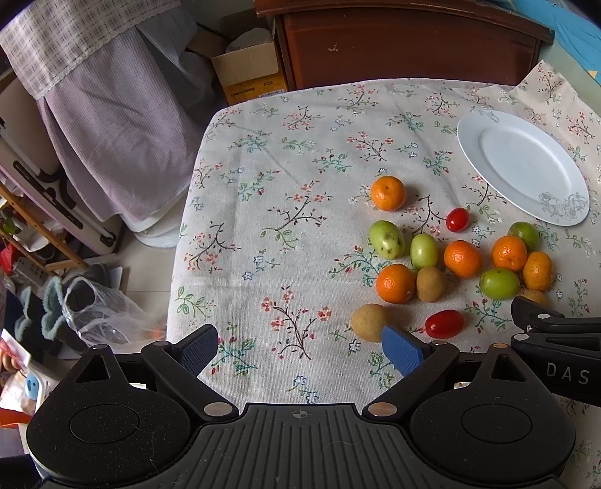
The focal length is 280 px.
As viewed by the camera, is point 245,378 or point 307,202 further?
point 307,202

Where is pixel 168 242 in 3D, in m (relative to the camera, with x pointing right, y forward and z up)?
(-0.358, 0.694, 0.047)

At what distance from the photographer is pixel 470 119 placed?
29.0 centimetres

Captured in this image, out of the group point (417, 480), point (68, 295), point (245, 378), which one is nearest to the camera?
point (417, 480)

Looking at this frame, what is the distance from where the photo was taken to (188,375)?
75 millimetres

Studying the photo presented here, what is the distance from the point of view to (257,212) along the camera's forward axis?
10.69 inches

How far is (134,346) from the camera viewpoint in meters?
0.46

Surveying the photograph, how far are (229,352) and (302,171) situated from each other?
197 millimetres

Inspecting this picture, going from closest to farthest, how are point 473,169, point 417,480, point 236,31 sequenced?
point 417,480 → point 473,169 → point 236,31

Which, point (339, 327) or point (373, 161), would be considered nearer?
point (339, 327)

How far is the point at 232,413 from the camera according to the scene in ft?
0.20

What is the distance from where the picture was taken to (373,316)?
0.18 m

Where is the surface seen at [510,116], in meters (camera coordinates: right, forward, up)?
(0.310, 0.288, 0.213)

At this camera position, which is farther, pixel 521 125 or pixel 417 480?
pixel 521 125

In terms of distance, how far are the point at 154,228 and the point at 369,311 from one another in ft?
2.11

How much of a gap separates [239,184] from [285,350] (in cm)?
18.7

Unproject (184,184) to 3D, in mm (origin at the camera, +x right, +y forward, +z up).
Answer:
(-258, 564, 166)

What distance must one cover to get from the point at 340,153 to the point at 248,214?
12.6 cm

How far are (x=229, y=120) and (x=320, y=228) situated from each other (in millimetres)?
238

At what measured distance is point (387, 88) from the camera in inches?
13.69

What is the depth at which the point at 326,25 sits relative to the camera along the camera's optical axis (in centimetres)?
28.7

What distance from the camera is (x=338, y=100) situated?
1.165ft

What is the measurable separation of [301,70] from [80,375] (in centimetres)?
44.0
